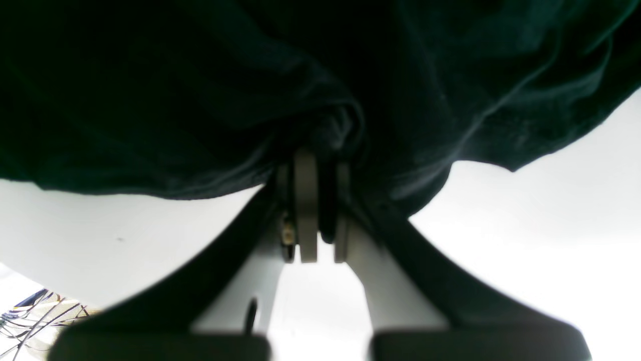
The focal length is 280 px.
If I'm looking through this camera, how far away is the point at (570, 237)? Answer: 8 in
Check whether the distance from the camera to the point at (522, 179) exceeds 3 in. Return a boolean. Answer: true
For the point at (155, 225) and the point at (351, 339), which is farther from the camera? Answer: the point at (351, 339)
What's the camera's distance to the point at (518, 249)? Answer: 8 in
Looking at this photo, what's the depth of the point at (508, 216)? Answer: 7 in
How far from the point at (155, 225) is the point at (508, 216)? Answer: 9 in
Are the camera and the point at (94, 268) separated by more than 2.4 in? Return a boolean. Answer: true
